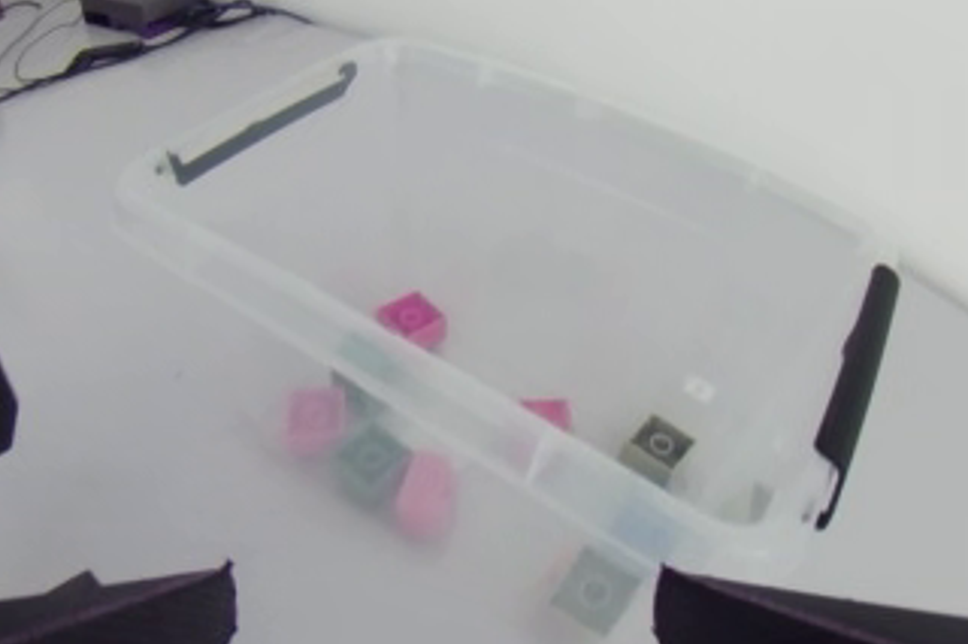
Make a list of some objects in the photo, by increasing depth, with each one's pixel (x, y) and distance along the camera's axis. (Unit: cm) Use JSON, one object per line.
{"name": "pink toy block", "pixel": [425, 494], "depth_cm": 32.8}
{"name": "pink toy block", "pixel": [316, 418], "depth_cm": 38.2}
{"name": "pink toy block", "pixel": [409, 315], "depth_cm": 41.3}
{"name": "clear plastic storage box", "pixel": [633, 325], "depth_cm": 44.5}

